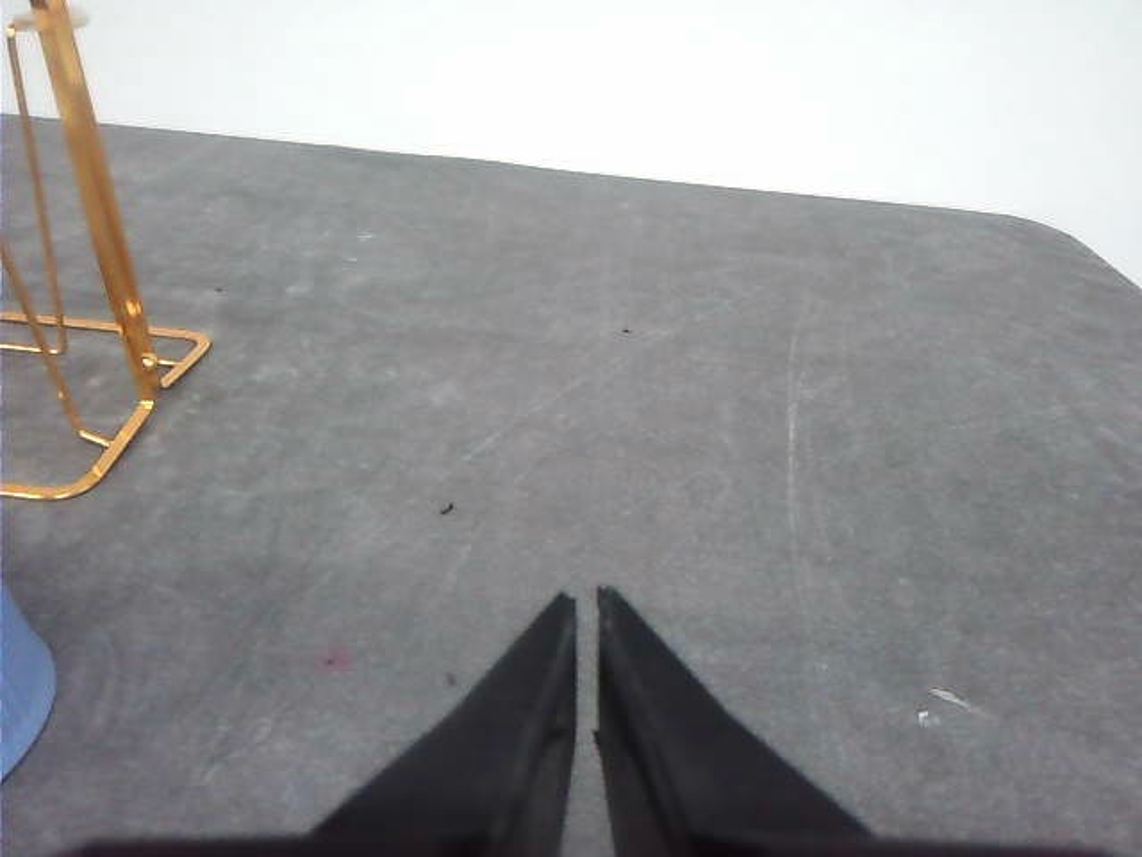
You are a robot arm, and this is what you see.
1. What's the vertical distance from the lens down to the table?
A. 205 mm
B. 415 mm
A
